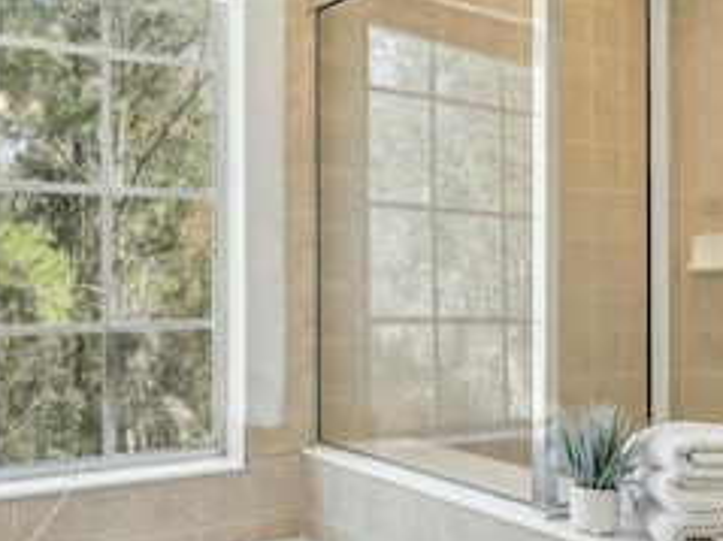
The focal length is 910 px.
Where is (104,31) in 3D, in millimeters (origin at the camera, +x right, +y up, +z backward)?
(-670, 615, -2299)

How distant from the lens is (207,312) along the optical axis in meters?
2.45

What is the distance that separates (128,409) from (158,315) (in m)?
0.26

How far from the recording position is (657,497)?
172cm

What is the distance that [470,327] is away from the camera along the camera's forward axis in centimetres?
223

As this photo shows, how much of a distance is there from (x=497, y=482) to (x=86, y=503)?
970 millimetres

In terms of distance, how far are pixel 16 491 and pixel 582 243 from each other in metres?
1.41

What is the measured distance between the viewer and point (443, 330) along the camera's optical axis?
2.30 m

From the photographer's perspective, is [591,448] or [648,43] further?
[648,43]

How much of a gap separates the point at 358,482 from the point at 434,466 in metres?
0.20

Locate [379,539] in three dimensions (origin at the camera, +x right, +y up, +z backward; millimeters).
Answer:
(34, -655, -2227)

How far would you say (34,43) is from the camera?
86.0 inches

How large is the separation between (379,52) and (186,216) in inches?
26.5

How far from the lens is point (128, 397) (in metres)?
2.33

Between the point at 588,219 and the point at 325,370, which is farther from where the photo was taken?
the point at 325,370

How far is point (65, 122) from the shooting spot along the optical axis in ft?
7.34

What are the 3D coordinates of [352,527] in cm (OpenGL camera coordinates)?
(-3, -65, -232)

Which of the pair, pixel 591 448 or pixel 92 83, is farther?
pixel 92 83

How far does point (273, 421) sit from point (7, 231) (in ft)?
2.81

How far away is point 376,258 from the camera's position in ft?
7.99

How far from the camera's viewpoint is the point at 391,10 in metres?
2.40
